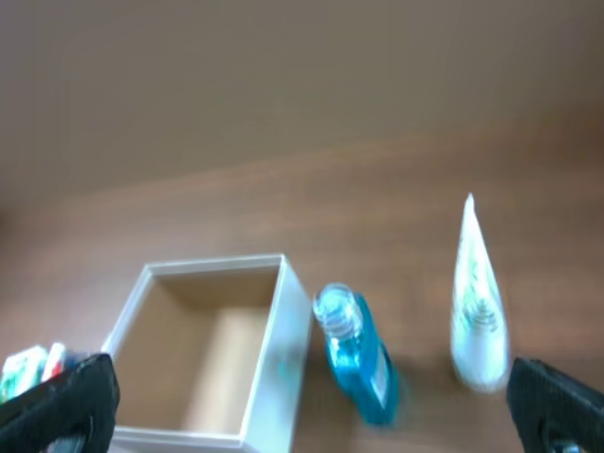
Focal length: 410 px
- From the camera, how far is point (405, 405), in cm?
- 39.7 centimeters
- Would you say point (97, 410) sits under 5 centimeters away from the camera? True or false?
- false
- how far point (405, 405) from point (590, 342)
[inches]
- 7.5 inches
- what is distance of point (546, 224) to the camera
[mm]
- 479 millimeters
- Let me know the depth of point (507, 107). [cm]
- 61.4 centimeters
